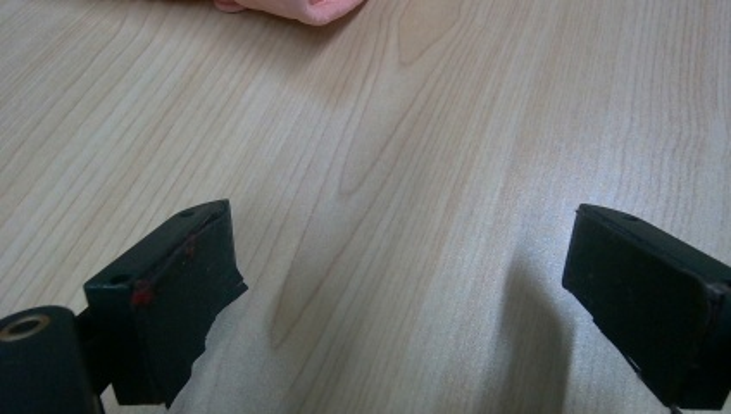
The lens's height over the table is 4.3 inches.
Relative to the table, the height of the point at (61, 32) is 0.0 inches.
